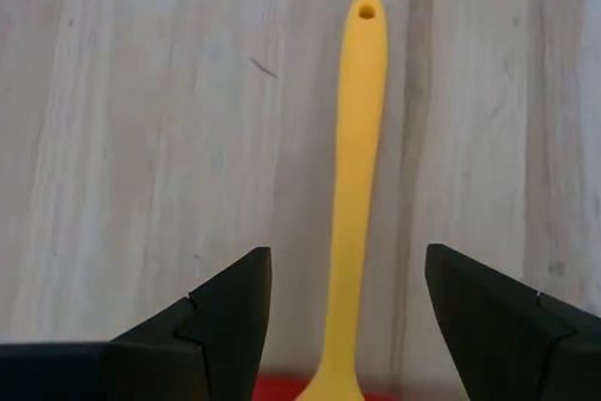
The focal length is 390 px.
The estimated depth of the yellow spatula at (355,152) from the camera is 5in.
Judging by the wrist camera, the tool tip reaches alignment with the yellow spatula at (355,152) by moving up.
